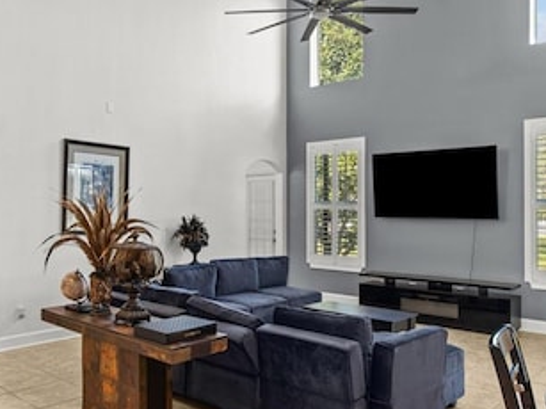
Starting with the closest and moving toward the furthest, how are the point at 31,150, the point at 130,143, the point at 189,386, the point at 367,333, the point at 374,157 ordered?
1. the point at 367,333
2. the point at 189,386
3. the point at 31,150
4. the point at 130,143
5. the point at 374,157

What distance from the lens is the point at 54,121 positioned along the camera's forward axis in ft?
18.5

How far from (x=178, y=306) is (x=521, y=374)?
7.39 feet

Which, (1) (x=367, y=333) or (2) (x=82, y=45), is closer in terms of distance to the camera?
(1) (x=367, y=333)

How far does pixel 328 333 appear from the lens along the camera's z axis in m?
3.22

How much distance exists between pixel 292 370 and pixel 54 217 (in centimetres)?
349

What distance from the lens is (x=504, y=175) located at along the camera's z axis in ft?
22.8

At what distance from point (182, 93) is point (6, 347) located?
12.6 ft

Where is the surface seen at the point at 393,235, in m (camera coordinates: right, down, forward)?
(1.60, 0.42, 7.77)

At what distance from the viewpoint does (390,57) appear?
7.83 metres

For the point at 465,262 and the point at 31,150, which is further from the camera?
the point at 465,262

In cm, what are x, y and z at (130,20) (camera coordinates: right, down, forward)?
(-174, -224, 652)

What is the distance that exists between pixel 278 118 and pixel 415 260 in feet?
10.0

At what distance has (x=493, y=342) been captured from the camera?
6.24 feet

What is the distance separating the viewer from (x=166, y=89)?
7.01m

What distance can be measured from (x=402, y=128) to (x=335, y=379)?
207 inches

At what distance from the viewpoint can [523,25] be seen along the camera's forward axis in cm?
681

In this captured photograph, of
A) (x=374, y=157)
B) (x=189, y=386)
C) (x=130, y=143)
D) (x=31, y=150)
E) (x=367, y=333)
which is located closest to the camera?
(x=367, y=333)

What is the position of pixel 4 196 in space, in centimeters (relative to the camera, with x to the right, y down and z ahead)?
(-267, -8, 517)

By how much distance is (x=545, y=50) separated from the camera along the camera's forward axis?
6.67 m

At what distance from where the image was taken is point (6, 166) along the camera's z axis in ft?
17.0

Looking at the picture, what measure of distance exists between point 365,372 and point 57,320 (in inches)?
73.7

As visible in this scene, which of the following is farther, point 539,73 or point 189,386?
point 539,73
